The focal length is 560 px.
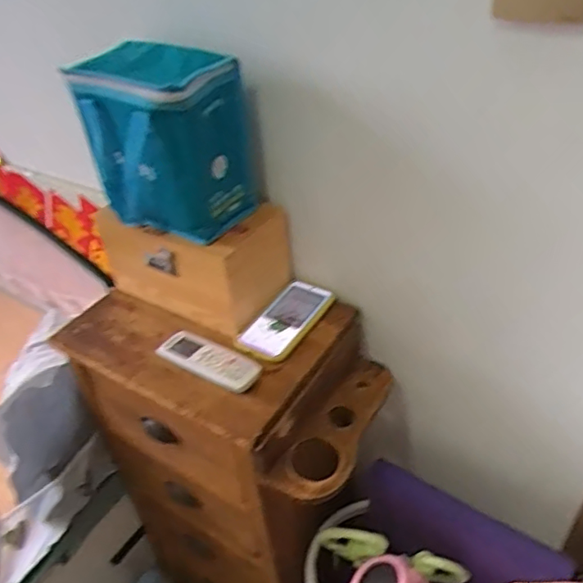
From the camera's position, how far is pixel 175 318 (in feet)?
3.02

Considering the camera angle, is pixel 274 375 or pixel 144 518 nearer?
pixel 274 375

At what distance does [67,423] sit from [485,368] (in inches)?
29.43

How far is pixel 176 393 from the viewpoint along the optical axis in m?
0.79

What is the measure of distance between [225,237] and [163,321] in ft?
0.66

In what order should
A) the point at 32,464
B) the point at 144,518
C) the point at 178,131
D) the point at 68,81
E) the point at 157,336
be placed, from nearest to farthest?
the point at 178,131 → the point at 68,81 → the point at 157,336 → the point at 32,464 → the point at 144,518

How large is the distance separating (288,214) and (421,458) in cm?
47.1

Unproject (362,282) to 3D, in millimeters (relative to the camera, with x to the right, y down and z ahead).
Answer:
(125, -17, 997)

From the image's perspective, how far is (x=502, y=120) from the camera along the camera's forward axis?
0.79 m

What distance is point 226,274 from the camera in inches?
31.29

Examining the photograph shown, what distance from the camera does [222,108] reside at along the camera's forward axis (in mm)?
744

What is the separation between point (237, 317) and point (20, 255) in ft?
2.49

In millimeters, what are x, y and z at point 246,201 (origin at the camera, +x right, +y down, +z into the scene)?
(-68, -135, 839)

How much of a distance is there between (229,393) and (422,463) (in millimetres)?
403

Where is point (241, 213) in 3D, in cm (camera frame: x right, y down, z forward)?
(-7.5, -11.7, 84.1)

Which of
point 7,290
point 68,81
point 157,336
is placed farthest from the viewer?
point 7,290

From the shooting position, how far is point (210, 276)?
2.662 ft

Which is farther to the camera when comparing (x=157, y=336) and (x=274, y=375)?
(x=157, y=336)

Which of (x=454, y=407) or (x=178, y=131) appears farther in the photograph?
(x=454, y=407)

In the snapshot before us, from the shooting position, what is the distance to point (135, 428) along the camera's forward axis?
0.92m

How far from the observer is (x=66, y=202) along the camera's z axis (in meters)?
1.21

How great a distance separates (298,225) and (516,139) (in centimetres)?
35.2

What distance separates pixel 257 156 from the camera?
2.700ft
